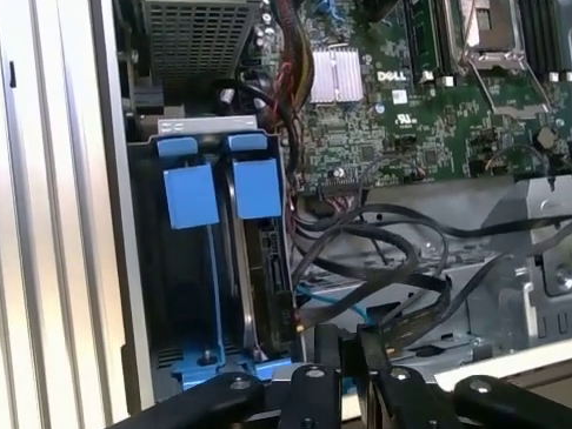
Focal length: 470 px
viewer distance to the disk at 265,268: 0.216 m
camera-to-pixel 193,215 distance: 0.205 m
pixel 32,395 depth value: 0.327 m
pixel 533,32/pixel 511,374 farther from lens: pixel 533,32
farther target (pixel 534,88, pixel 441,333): pixel 534,88
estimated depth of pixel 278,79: 0.294 m
